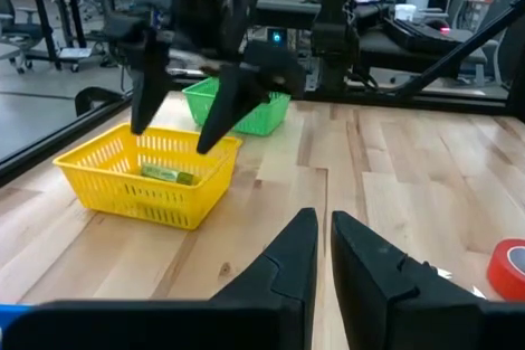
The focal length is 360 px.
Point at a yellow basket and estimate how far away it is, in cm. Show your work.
Location: (148, 204)
Edge pixels: (54, 161), (228, 186)
Apparent size = sqrt((228 - 54)**2 + (186 - 161)**2) = 176 px
Real size ~ 17.2 cm
Depth = focal length * real size / apparent size = 360 * 17.2 / 176 = 35.2 cm
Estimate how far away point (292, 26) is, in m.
0.995
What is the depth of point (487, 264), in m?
0.337
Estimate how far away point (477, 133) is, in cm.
62.7
